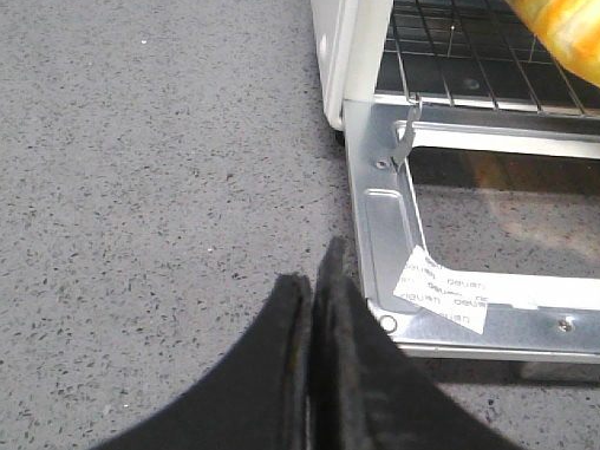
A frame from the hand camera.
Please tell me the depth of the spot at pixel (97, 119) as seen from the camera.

Around 364 mm.

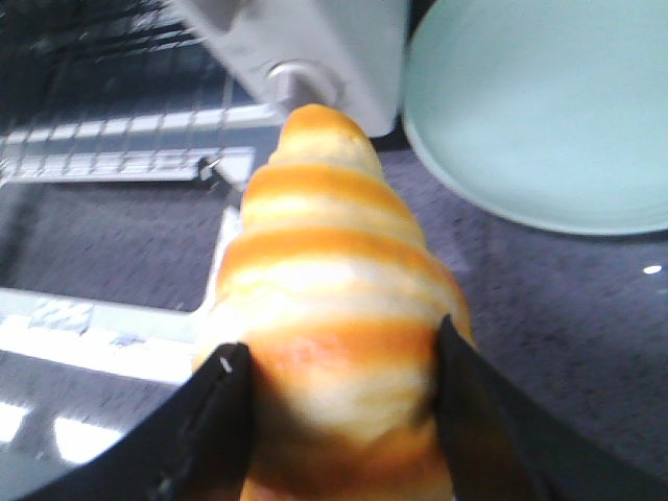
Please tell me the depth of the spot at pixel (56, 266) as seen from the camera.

Around 393 mm.

